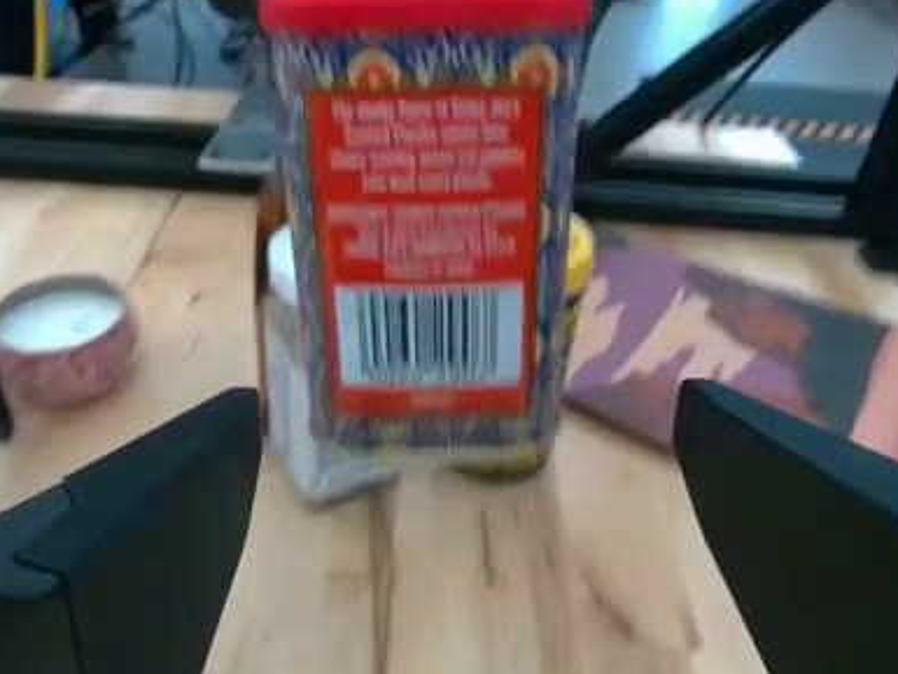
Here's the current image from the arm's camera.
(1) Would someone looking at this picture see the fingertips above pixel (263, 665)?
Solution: Yes.
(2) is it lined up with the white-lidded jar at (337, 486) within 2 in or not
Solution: No.
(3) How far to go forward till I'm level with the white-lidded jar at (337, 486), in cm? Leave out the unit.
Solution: 15.2
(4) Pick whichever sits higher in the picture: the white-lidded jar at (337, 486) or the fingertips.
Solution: The fingertips.
